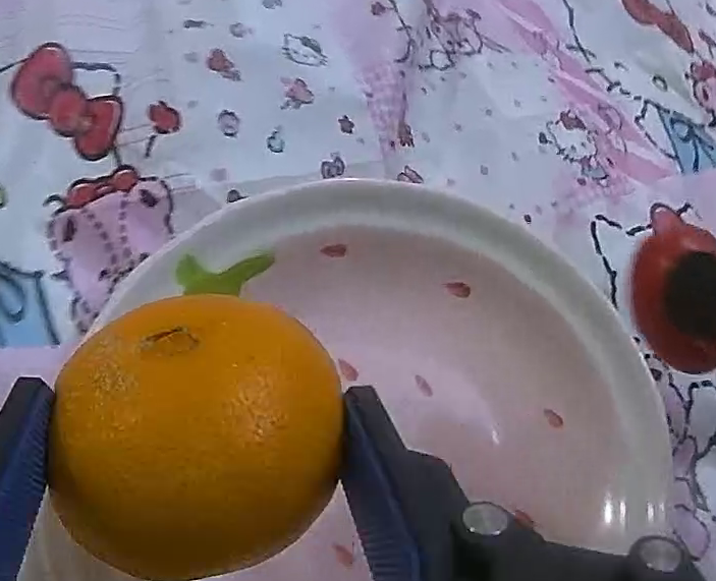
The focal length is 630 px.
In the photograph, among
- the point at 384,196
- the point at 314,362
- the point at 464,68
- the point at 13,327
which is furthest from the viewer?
the point at 464,68

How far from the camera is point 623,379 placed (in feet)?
0.683

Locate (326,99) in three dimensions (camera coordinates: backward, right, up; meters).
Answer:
(-0.229, -0.010, 0.072)

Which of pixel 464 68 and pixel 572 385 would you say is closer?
pixel 572 385

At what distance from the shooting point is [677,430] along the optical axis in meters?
0.215

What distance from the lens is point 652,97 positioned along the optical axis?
288 millimetres

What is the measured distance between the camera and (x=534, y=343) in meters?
0.221

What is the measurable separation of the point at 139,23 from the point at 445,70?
13.4 centimetres

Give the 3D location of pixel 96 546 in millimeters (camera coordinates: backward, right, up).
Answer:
(-97, -43, -46)

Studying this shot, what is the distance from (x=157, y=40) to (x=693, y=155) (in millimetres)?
255

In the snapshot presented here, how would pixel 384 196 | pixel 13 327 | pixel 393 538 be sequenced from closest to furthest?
pixel 393 538 → pixel 13 327 → pixel 384 196

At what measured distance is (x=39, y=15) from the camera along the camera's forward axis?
227mm

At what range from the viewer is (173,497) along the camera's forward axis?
0.307 feet

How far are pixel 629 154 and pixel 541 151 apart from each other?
5.0 cm

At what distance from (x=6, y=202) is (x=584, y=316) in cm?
20.6

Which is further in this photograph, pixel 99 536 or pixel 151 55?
pixel 151 55

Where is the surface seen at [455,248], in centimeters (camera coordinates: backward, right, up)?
(-22.1, 3.5, 1.4)

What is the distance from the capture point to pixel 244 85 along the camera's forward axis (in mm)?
223

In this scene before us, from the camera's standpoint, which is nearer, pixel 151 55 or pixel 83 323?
pixel 83 323

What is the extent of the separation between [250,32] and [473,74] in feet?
0.331

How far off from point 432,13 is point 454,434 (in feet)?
0.607

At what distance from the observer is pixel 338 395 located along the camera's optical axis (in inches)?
4.60

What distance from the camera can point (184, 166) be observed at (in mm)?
208
